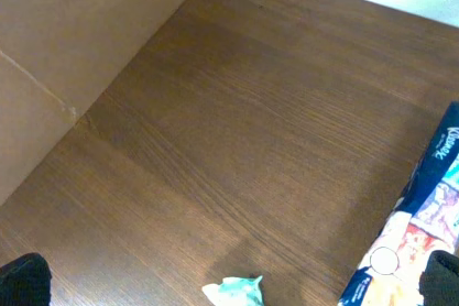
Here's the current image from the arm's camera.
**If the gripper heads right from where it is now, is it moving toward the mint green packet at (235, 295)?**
Nope.

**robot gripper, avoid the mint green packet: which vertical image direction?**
Up.

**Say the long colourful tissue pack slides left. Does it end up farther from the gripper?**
Nope.

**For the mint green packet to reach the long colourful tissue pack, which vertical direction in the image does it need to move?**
Up.

